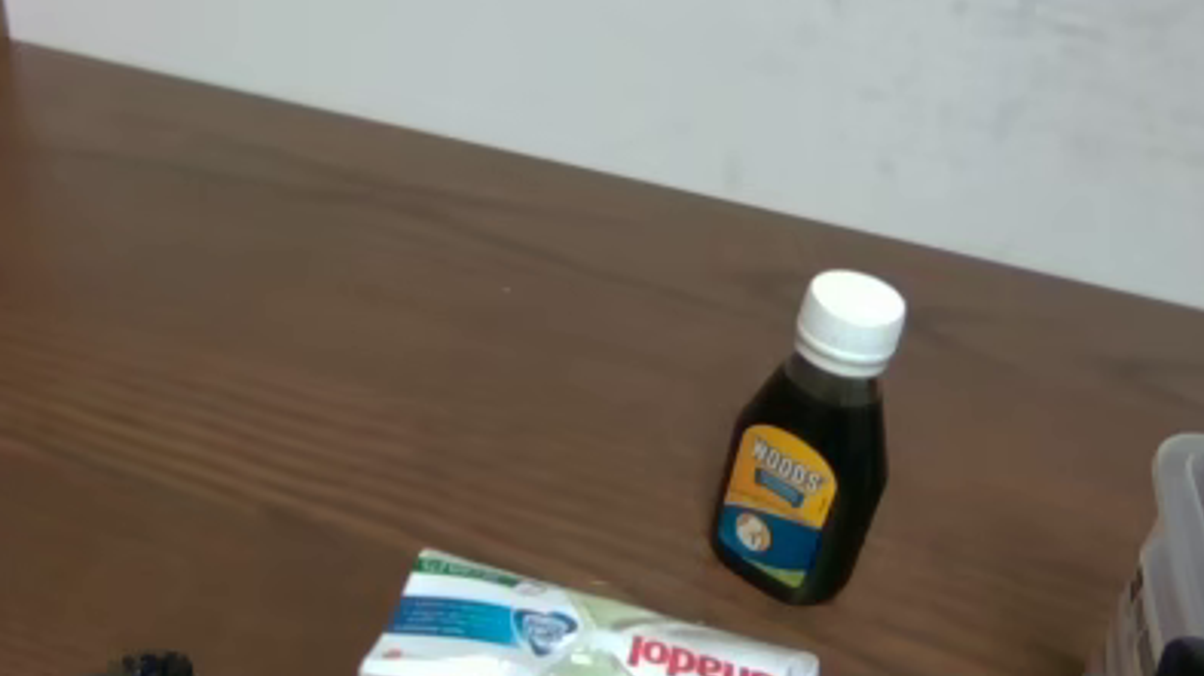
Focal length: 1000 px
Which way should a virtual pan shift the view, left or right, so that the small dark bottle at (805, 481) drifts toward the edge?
left
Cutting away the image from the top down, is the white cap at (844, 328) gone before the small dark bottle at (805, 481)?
yes
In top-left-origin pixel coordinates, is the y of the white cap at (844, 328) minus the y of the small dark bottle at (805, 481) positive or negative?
negative
